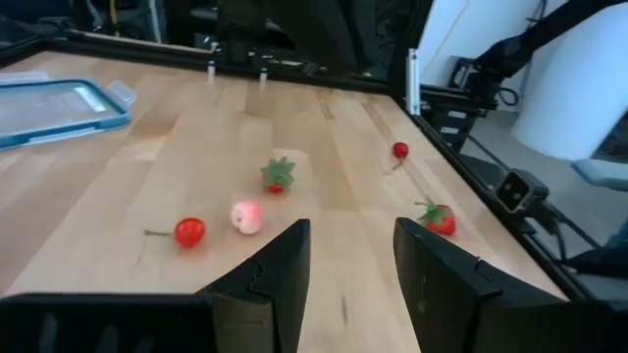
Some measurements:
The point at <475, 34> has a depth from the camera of 325.1 cm.
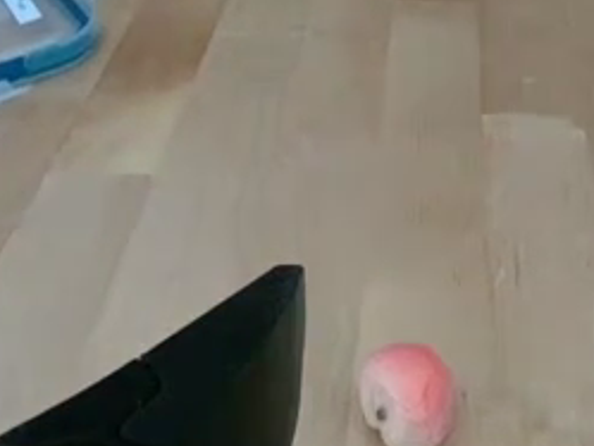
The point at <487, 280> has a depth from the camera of 28.6 cm.
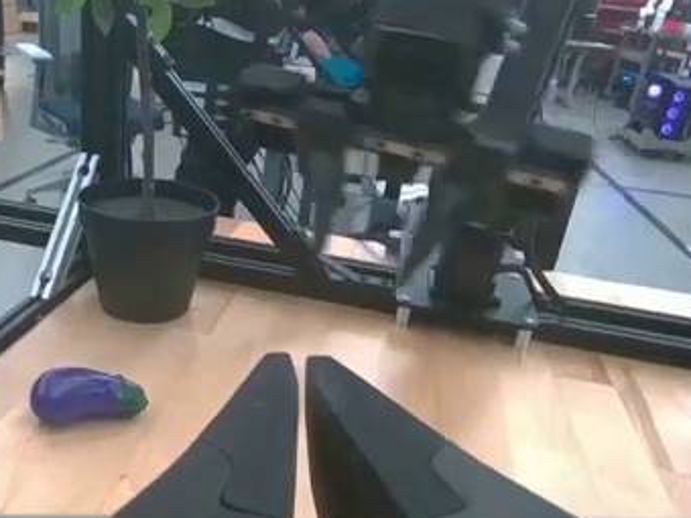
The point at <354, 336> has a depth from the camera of 58.8 cm.
